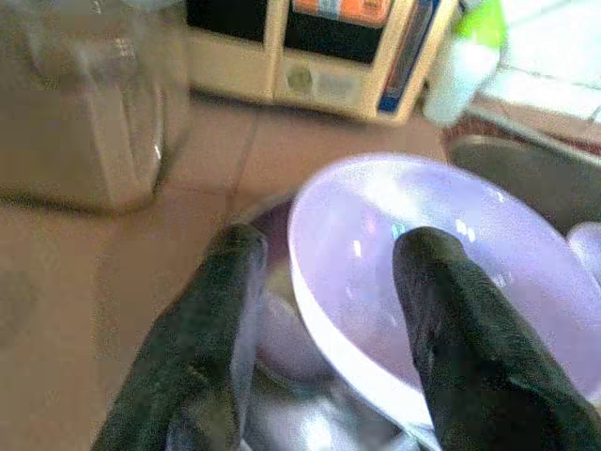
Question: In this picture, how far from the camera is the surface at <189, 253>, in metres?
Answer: About 0.228 metres

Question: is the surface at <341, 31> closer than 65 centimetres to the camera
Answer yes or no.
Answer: Yes

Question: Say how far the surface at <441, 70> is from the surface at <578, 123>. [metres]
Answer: About 0.235 metres

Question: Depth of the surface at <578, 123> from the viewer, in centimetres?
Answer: About 47.2 centimetres

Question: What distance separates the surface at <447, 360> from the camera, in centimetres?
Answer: About 6.7 centimetres

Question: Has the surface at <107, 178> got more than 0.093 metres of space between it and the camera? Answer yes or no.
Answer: Yes

